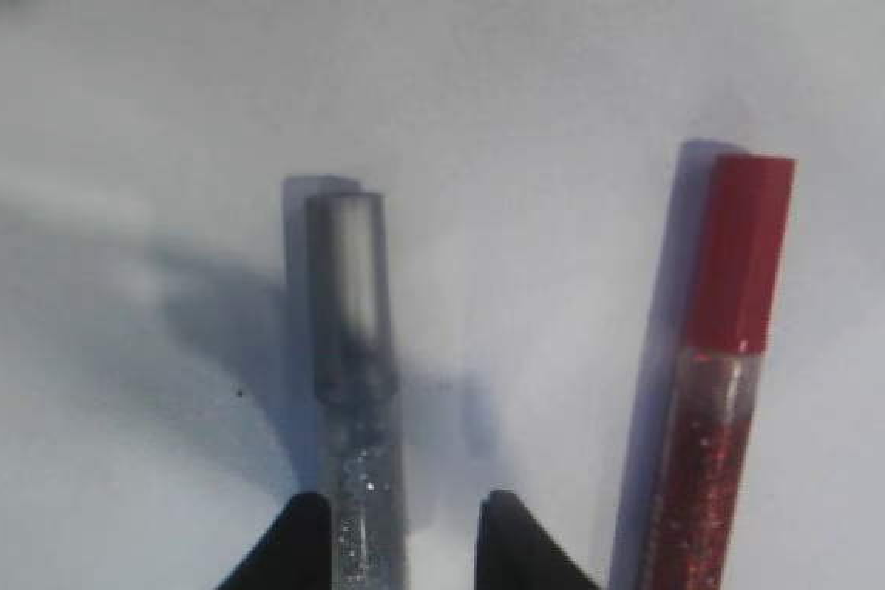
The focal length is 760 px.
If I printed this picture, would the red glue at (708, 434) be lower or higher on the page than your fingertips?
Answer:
higher
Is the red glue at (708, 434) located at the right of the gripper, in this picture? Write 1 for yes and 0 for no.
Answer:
1
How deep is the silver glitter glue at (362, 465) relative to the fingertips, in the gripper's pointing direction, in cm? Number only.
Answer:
0.9
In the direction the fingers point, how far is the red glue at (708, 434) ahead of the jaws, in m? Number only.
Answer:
0.018
